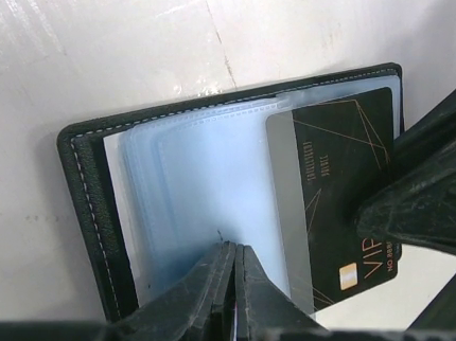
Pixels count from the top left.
For the fingertips to be even with the card holder at pixel <153, 151>, the arm must advance 0.4 inches.
In the gripper's forward direction, the gap from the tips to the black card measures 1.7 inches.
The lateral offset of the black card from the gripper fingertips is 1.7 inches right.
